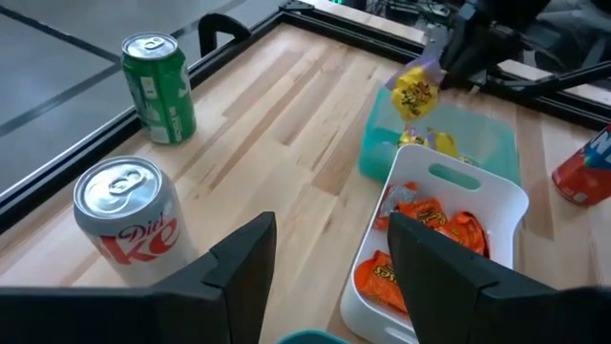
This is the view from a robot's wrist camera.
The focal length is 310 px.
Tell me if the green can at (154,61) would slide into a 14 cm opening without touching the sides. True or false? true
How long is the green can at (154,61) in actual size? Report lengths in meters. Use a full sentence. From one end to the other, the green can at (154,61) is roughly 0.126 m.
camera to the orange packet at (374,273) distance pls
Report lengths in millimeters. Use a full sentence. From the lens, the orange packet at (374,273) is about 298 mm away.
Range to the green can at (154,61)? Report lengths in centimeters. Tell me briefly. The green can at (154,61) sits 30.9 cm from the camera.
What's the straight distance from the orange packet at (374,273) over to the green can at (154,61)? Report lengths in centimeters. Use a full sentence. The actual distance between the orange packet at (374,273) and the green can at (154,61) is close to 30.3 cm.
